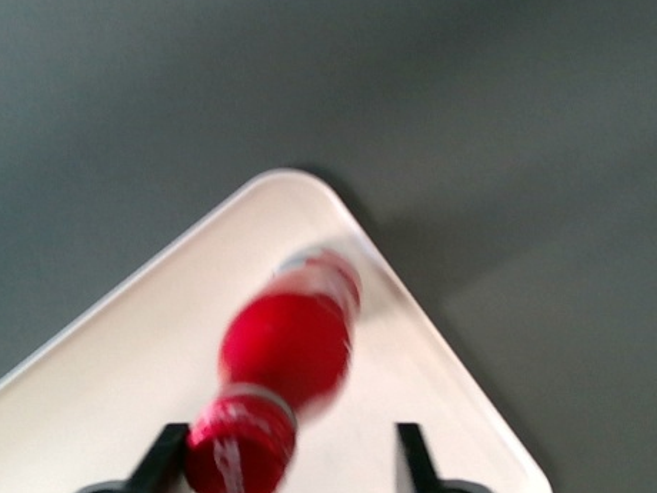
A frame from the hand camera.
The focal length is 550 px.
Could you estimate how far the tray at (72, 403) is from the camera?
33.9 centimeters
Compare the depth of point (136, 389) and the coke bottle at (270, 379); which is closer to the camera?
the coke bottle at (270, 379)
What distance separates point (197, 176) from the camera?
31.6 centimeters
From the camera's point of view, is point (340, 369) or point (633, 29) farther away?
point (633, 29)
